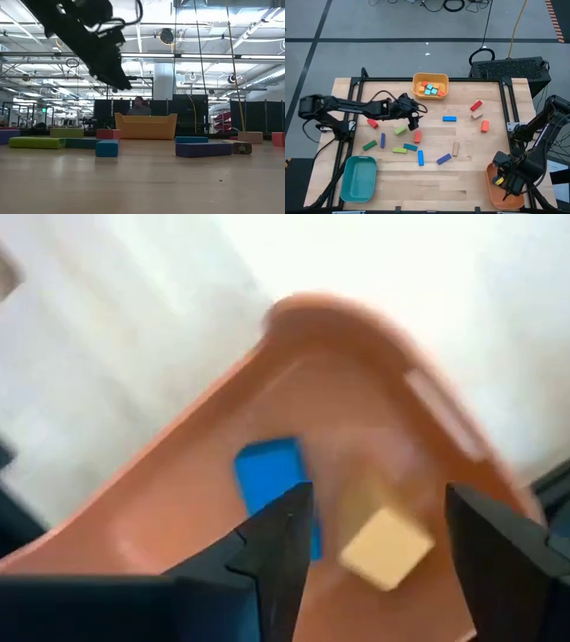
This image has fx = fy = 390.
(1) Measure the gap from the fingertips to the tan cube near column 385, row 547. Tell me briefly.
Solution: I estimate 6.7 centimetres.
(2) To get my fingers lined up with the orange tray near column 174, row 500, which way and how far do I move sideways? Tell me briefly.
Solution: 10.7 centimetres to the left, roughly.
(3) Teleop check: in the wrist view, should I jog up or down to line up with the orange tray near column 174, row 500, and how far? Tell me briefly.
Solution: I'd say 5.9 centimetres down.
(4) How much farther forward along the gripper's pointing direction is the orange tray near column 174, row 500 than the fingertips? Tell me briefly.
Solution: About 9.7 centimetres along the axis.
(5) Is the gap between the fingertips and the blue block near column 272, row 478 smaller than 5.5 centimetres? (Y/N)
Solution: N
